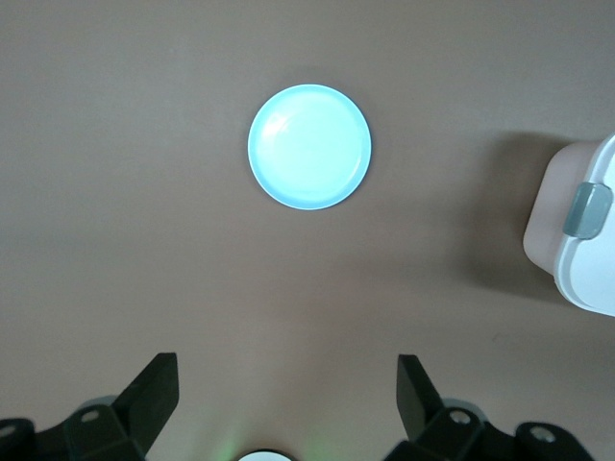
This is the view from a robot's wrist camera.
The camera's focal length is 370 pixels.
### Please find the distance between the box near <586, 235> and the gripper's fingertips. A rough figure will do. Tell me briefly.
Distance is 436 millimeters.

